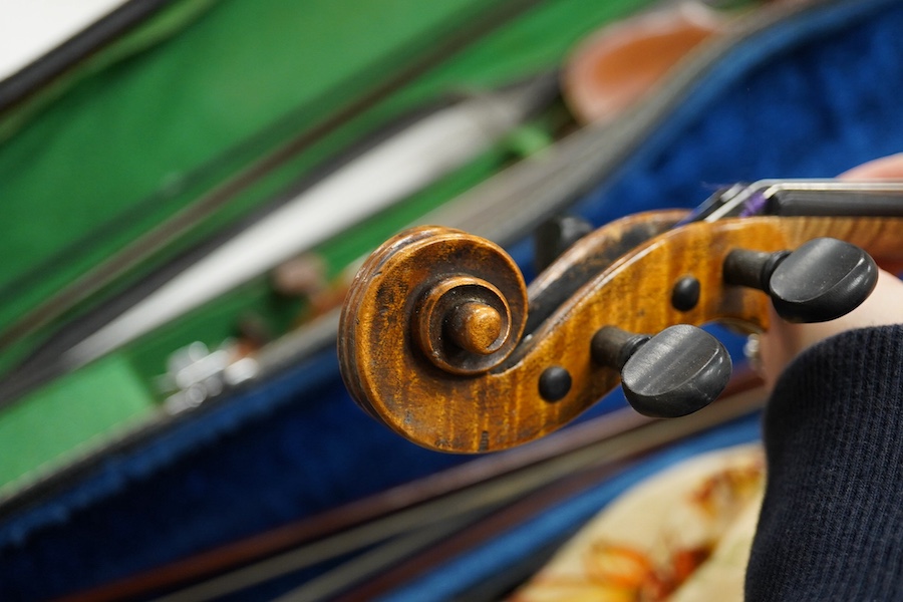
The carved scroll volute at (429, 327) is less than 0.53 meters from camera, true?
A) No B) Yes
B) Yes
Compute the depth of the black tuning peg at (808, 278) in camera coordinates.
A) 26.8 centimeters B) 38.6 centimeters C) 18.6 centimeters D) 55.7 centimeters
A) 26.8 centimeters
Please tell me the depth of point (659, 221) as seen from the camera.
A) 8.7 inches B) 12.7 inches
B) 12.7 inches
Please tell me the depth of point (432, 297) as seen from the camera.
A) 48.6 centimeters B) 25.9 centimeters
B) 25.9 centimeters
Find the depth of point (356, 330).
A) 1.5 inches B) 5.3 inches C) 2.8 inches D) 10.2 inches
D) 10.2 inches
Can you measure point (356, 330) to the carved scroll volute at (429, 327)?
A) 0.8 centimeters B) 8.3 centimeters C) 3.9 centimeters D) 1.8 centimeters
D) 1.8 centimeters
